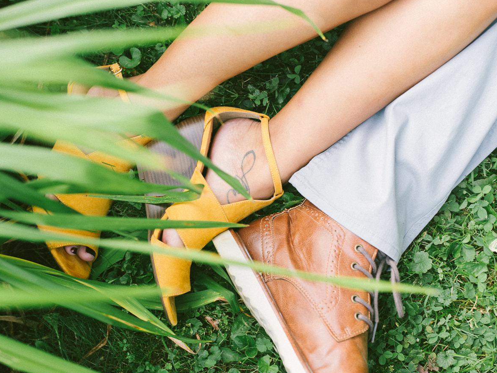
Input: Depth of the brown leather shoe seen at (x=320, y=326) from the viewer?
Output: 56.2 centimeters
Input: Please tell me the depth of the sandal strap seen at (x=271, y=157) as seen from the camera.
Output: 53.9 centimeters
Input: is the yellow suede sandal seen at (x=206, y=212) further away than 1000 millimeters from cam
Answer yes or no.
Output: no
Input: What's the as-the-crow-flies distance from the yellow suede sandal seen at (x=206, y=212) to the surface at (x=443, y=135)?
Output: 23.7 centimeters
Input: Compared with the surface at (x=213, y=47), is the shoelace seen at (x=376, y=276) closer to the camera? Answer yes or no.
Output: no
